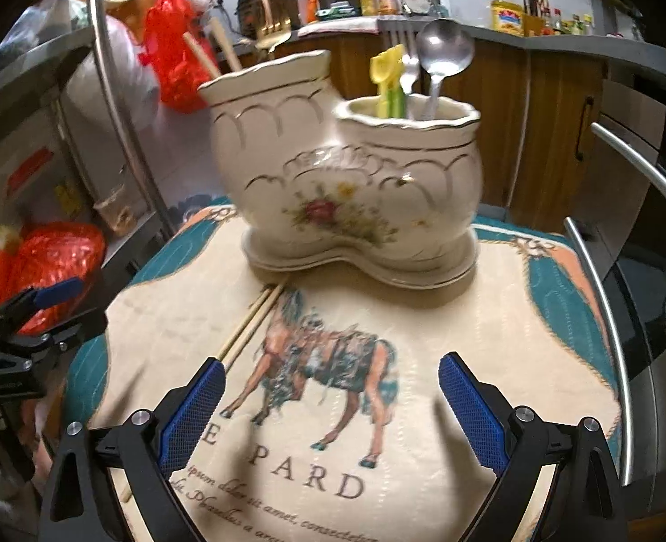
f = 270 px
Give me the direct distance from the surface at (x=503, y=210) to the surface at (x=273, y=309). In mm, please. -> Measured point to point, the surface at (x=503, y=210) and the surface at (x=273, y=309) are 1112 mm apart.
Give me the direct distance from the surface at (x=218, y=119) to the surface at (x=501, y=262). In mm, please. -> Measured point to point, the surface at (x=218, y=119) and the surface at (x=501, y=262) are 225 mm apart.
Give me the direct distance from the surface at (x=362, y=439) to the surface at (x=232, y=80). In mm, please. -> Measured point to point, the surface at (x=362, y=439) and the surface at (x=232, y=80) are 195 mm apart.
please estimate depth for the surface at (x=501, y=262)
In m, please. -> Relative to the camera, the surface at (x=501, y=262) sits at a depth of 0.193 m.
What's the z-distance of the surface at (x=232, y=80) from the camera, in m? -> The z-distance from the camera to the surface at (x=232, y=80) is 0.108 m.
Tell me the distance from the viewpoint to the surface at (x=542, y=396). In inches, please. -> In camera coordinates, the surface at (x=542, y=396) has a depth of 4.5 in.
